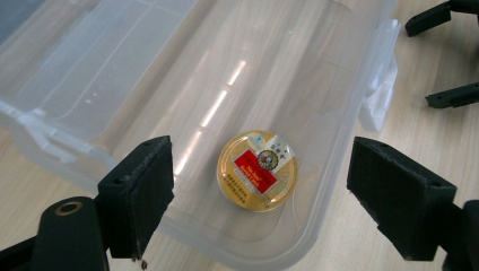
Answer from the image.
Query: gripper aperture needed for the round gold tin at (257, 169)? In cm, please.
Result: Close to 6.8 centimeters.
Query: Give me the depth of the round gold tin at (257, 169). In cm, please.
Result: Depth: 20.7 centimeters.
